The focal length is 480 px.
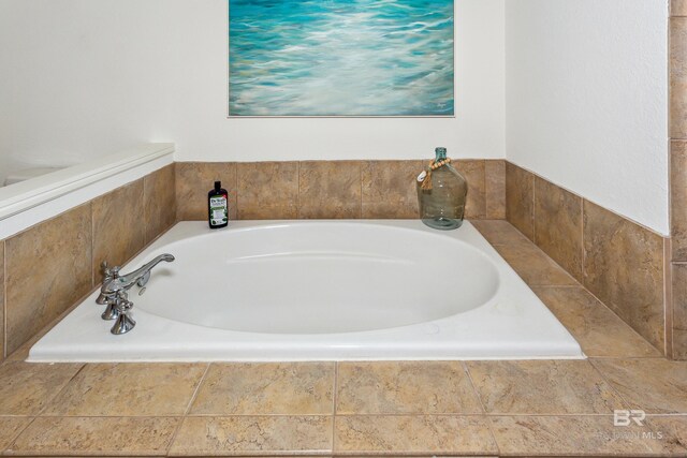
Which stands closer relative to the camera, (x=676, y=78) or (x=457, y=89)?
(x=676, y=78)

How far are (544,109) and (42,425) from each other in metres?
1.75

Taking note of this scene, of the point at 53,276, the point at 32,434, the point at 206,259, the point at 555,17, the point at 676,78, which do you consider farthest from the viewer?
the point at 206,259

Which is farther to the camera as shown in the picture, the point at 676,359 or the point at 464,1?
the point at 464,1

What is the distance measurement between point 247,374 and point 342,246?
1.13 meters

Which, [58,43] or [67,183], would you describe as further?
[58,43]

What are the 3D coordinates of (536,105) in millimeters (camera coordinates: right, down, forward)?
(744, -477, 1837)

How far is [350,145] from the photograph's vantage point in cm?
219

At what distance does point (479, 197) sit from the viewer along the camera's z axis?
2238mm

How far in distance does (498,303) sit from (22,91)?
2196 mm

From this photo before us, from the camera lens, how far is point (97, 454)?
2.50 ft

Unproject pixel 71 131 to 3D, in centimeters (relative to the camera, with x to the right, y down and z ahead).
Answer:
(-123, -44, 215)

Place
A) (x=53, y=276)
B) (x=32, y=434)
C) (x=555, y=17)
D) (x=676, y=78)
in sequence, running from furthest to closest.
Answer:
1. (x=555, y=17)
2. (x=53, y=276)
3. (x=676, y=78)
4. (x=32, y=434)

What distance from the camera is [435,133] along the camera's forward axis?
86.6 inches

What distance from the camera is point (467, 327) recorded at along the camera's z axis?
112cm

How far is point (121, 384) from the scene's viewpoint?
95 centimetres

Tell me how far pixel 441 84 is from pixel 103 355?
1.77 metres

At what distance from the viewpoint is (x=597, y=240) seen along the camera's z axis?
1336 millimetres

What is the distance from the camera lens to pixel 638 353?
104 centimetres

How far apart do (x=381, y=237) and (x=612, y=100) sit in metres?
1.03

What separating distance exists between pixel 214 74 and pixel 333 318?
1.21m

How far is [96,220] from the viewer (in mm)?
1484

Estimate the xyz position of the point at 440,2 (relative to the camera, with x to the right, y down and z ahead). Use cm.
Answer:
(44, -102, 215)
